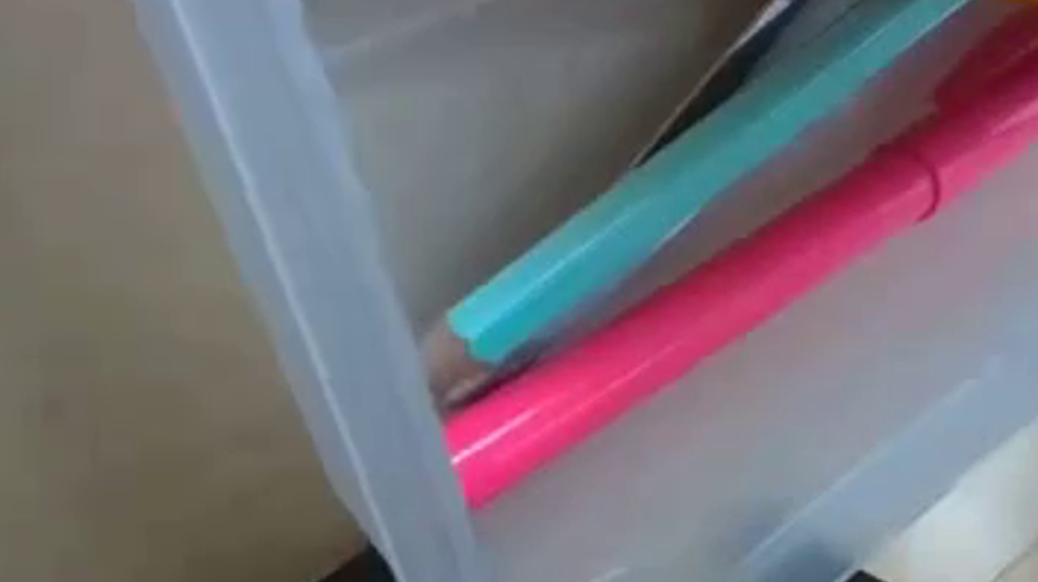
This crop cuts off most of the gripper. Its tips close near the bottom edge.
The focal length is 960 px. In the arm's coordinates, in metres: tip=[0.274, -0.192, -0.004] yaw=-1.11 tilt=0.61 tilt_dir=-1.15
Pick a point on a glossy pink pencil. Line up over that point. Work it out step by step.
Glossy pink pencil: pixel (807, 236)
Where the gripper would land: (606, 565)
Gap right in the picture ≈ 0.024 m
Gap up in the picture ≈ 0.036 m
Picture right, in the arm's axes = (cos(yaw), sin(yaw)) = (cos(-1.11), sin(-1.11)) = (0.445, -0.896)
Picture up, in the arm's axes = (-sin(yaw), cos(yaw)) = (0.896, 0.445)
Move = gap right × picture right + gap up × picture up = 0.024 × (0.445, -0.896) + 0.036 × (0.896, 0.445) = (0.043, -0.005) m
New position = tip + move = (0.274, -0.192) + (0.043, -0.005) = (0.317, -0.197) m
Distance to move = √(0.043² + (-0.005)²) = 0.043 m
Already lined up (within 0.02 m)? 0.043 ≥ 0.02, so no
